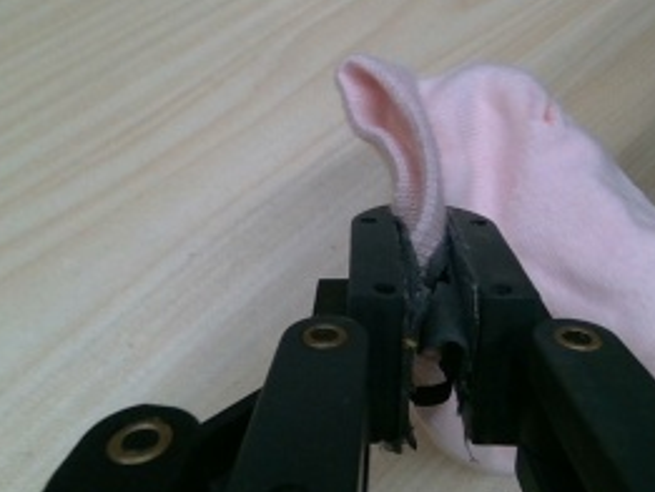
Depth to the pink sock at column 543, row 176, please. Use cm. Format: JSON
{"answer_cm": 9.4}
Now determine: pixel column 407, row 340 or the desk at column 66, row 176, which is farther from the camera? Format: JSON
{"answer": "desk at column 66, row 176"}
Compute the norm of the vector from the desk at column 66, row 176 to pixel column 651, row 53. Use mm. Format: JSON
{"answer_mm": 208}
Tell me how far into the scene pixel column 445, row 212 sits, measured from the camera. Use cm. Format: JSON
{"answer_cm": 9.7}
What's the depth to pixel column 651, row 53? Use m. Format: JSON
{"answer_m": 0.193}
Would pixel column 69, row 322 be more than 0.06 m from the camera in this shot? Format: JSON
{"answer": true}
